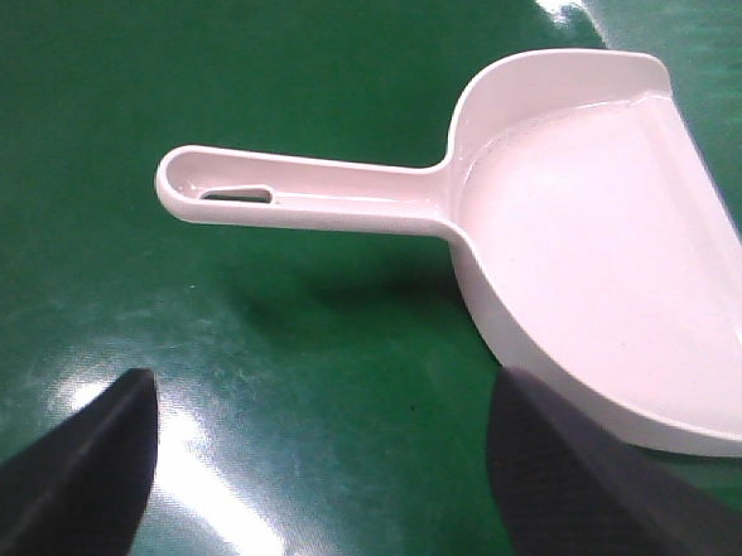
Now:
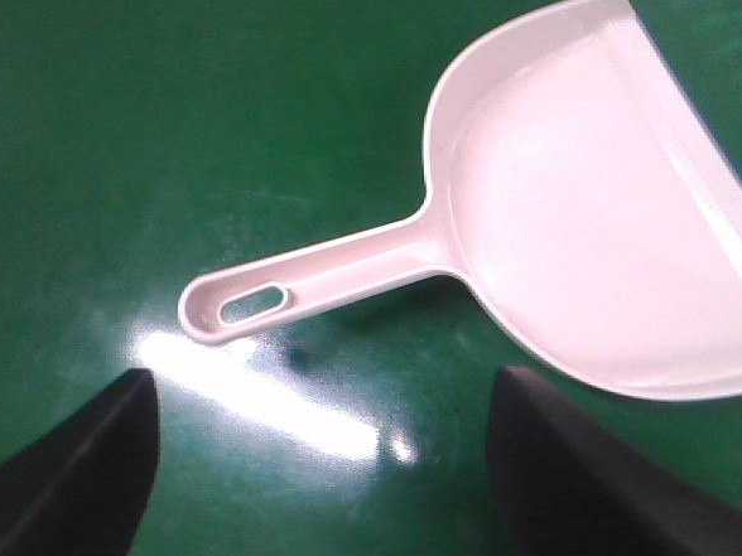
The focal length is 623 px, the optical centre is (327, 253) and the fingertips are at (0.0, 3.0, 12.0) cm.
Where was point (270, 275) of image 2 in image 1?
[262, 178]
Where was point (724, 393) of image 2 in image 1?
[717, 452]
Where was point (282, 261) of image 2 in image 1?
[277, 162]
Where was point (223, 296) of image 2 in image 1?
[208, 183]
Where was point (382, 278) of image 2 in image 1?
[379, 210]
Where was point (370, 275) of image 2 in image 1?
[367, 206]
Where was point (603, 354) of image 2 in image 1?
[598, 375]
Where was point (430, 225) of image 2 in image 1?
[441, 187]
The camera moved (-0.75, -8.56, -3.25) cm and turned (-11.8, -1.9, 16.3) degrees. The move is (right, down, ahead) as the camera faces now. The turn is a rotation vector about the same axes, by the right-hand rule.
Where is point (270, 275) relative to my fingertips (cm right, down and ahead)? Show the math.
In image 1: (262, 178)
Lens distortion: small
With the camera's turn undone = (262, 178) rotated by (11.8, 1.9, -16.3) degrees = (242, 65)
Shift in y = 65 - 275 = -210 px
Pixels from centre = 65 - 253 = -188 px
Depth = (focal length * move down - pixels from centre * move ahead) / shift = (623 * (-8.56) - (-188) * (-3.25)) / (-210) = (-5332.88 - 611) / (-210) = -5943.88 / (-210) = 28.3 cm
Right of the camera = (x - centre x) * depth / focal length = (270 - 327) * 28.3 / 623 = -2.6 cm
Down from the camera = (y - centre y) * depth / focal length = (275 - 253) * 28.3 / 623 = 1.0 cm
From the fingertips = (right, down, depth) - fingertips = (-2.6, 1.0, 28.3) - (0.0, 3.0, 12.0) = (-2.6, -2.0, 16.3) cm
Between the fingers? no
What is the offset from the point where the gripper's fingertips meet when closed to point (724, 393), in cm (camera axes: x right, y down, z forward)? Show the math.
In image 1: (717, 452)
Lens distortion: small
With the camera's turn undone = (717, 452) rotated by (11.8, 1.9, -16.3) degrees = (758, 204)
Shift in y = 204 - 393 = -189 px
Pixels from centre = 204 - 253 = -49 px
Depth = (focal length * move down - pixels from centre * move ahead) / shift = (623 * (-8.56) - (-49) * (-3.25)) / (-189) = (-5332.88 - 159.25) / (-189) = -5492.13 / (-189) = 29.1 cm
Right of the camera = (x - centre x) * depth / focal length = (724 - 327) * 29.1 / 623 = 18.5 cm
Down from the camera = (y - centre y) * depth / focal length = (393 - 253) * 29.1 / 623 = 6.5 cm
From the fingertips = (right, down, depth) - fingertips = (18.5, 6.5, 29.1) - (0.0, 3.0, 12.0) = (18.5, 3.5, 17.1) cm
Between the fingers? no
